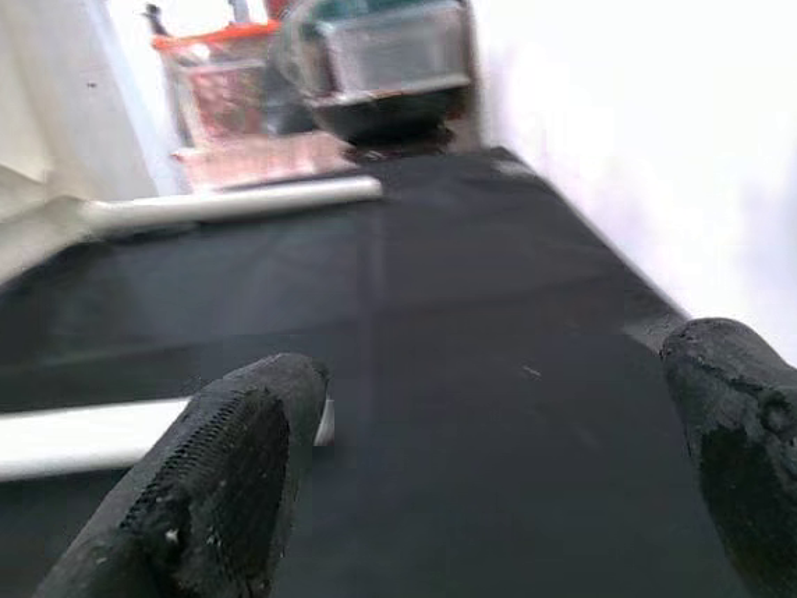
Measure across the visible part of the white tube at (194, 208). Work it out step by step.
Actual size ≈ 38.0 cm
Edges: (85, 219), (381, 191)
Size in pixels = √((381 - 85)² + (219 - 191)²) = 297 px
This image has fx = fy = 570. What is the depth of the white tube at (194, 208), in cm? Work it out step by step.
Depth = focal length · actual size / size in pixels = 570 · 38.0 / 297 = 72.9 cm
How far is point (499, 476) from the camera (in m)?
0.262
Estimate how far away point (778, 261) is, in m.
0.254
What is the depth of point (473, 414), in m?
0.306
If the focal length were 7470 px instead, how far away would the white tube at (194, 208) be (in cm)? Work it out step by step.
Depth = focal length · actual size / size in pixels = 7470 · 38.0 / 297 = 955.8 cm
